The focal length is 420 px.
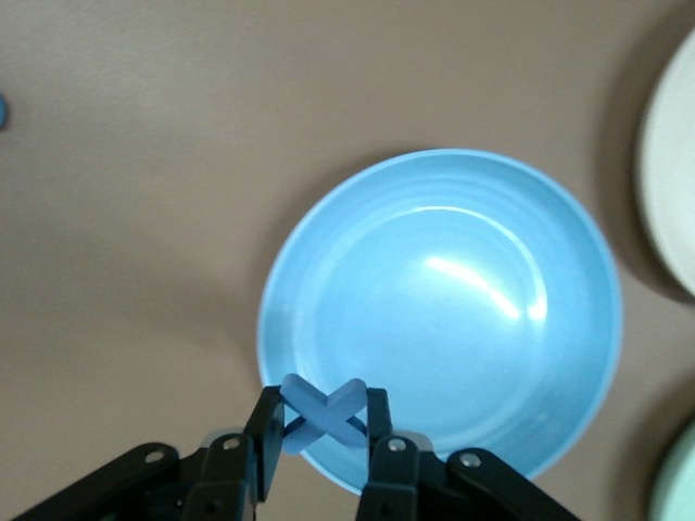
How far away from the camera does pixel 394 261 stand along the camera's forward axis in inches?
9.22

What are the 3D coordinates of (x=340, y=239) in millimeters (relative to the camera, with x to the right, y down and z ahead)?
(-6, -14, 224)

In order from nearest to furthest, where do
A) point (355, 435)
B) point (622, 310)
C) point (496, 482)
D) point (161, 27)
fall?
1. point (496, 482)
2. point (355, 435)
3. point (161, 27)
4. point (622, 310)

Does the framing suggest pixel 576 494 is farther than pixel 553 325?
Yes

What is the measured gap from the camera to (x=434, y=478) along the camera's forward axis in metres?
0.110

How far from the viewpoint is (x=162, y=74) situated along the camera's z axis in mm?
214

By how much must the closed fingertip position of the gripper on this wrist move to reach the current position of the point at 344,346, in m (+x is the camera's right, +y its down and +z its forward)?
(0.007, -0.016, 0.073)

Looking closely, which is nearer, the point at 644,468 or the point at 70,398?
the point at 70,398

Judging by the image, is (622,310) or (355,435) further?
(622,310)

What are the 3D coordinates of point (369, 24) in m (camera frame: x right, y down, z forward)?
(0.010, -0.127, 0.221)

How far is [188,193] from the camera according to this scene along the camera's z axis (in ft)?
0.734

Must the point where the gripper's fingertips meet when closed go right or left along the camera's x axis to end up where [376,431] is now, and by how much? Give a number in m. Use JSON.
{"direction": "right", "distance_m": 0.018}

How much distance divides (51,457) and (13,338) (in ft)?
0.234

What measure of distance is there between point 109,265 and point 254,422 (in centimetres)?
14.4

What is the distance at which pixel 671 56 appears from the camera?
241mm

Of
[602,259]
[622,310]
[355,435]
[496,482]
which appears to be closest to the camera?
[496,482]

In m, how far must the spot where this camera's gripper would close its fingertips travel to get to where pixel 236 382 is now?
0.094

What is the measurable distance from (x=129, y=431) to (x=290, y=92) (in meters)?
0.209

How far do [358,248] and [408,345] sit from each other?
64 mm

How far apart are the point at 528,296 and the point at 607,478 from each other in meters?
0.142

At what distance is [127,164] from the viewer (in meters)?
0.218

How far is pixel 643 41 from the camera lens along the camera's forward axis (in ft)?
0.781

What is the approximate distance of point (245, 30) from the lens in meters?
0.216

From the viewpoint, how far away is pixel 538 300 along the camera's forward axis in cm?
24.5

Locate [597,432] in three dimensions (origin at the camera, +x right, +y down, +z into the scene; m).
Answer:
(0.160, 0.108, 0.270)

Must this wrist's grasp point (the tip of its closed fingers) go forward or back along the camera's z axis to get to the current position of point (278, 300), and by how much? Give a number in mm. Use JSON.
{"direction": "forward", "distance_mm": 51}

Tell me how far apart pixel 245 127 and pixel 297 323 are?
10.8 cm
